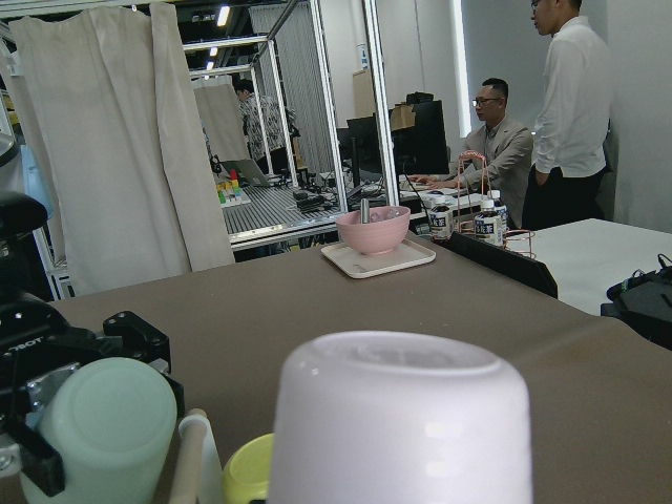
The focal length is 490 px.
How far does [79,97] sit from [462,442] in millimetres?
2000

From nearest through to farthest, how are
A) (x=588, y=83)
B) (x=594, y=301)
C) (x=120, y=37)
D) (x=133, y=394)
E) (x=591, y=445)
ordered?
(x=133, y=394) → (x=591, y=445) → (x=594, y=301) → (x=120, y=37) → (x=588, y=83)

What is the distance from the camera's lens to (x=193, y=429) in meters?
0.308

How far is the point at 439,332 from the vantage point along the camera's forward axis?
776mm

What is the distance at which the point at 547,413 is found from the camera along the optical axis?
543 millimetres

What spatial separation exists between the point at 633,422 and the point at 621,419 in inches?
0.47

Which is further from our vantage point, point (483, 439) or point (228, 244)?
point (228, 244)

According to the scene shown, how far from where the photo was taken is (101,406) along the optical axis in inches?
10.39

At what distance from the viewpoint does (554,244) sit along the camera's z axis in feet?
4.702

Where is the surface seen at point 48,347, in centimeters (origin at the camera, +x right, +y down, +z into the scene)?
(-17.6, 5.9, 29.6)

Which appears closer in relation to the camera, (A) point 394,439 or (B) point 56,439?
(A) point 394,439

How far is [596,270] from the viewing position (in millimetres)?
1189

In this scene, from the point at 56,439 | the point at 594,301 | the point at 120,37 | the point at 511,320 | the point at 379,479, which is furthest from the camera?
the point at 120,37

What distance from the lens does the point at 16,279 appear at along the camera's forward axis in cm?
31.7

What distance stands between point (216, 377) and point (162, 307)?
1.427ft

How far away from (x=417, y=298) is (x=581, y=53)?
1.700 meters

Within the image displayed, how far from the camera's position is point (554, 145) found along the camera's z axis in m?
2.107

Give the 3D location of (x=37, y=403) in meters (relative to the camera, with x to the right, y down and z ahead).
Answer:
(-0.169, 0.086, 0.273)

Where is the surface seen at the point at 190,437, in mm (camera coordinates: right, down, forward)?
(-91, 117, 303)

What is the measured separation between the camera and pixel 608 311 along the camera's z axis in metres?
0.736

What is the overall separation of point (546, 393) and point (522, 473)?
1.749 ft

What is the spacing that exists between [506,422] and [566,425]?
1.603 ft

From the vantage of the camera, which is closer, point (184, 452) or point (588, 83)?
point (184, 452)
